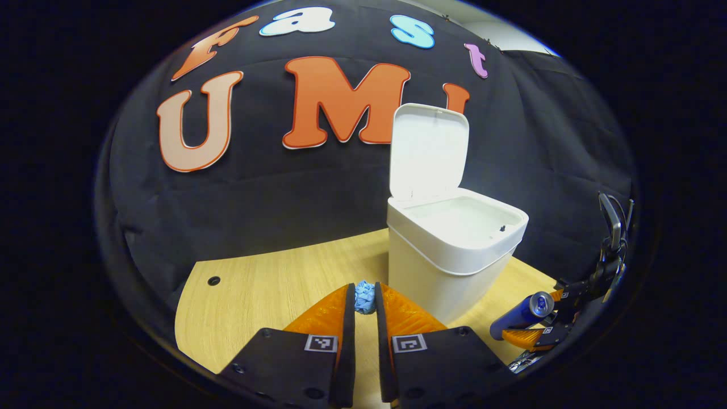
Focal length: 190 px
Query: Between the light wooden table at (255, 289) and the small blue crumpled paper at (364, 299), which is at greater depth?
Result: the light wooden table
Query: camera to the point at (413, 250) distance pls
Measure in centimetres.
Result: about 26.2 centimetres
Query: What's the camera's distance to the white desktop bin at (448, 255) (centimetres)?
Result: about 19.0 centimetres
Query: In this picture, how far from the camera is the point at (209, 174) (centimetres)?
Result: about 33.3 centimetres
